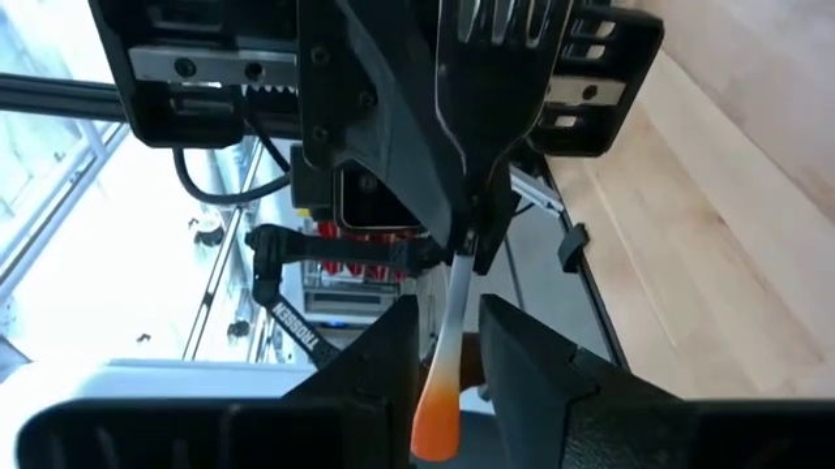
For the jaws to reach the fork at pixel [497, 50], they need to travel 0.7 centimeters right, 6.1 centimeters up and 0.2 centimeters forward.
